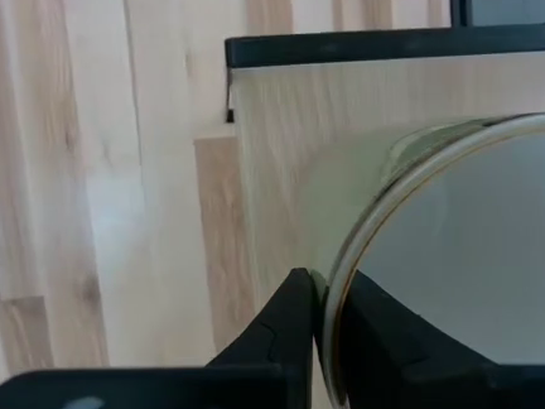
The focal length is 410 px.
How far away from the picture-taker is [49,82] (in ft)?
1.059

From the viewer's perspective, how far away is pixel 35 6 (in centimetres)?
31.8

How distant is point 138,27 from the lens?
12.92 inches

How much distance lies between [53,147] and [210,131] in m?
0.123

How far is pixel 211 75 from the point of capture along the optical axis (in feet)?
1.107

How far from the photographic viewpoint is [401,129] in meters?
0.204

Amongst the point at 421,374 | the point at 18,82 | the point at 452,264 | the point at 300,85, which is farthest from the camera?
the point at 18,82

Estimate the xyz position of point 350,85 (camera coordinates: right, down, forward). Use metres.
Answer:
(0.038, -0.058, 0.199)

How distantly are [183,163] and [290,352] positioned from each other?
29.2 centimetres

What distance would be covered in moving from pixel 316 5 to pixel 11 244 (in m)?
0.313

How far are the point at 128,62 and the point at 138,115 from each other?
4.2 cm

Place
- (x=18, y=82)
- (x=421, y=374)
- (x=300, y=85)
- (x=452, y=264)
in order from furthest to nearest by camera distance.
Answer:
(x=18, y=82)
(x=300, y=85)
(x=452, y=264)
(x=421, y=374)

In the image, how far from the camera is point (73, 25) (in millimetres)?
322

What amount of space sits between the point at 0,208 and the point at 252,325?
328 millimetres

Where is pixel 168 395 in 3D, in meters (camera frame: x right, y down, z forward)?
(-0.009, 0.017, 0.036)

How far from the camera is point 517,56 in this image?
20.5 cm

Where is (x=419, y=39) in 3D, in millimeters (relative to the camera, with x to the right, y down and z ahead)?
(65, -72, 179)

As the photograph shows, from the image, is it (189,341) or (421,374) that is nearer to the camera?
(421,374)

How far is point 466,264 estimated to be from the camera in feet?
0.416

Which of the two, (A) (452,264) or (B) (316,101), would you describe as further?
(B) (316,101)

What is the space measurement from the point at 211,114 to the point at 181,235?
103 mm

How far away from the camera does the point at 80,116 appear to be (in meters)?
0.327

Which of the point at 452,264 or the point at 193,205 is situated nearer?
the point at 452,264
